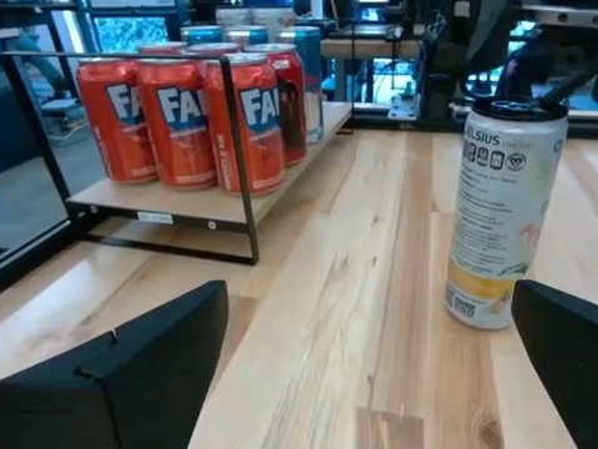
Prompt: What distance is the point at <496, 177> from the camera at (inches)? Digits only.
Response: 9.3

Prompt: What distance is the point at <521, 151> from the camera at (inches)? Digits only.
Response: 8.8

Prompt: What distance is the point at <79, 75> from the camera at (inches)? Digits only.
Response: 15.5

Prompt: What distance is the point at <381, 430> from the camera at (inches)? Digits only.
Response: 9.3

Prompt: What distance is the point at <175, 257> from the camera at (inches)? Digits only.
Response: 16.3

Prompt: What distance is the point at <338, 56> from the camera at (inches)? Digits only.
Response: 86.7

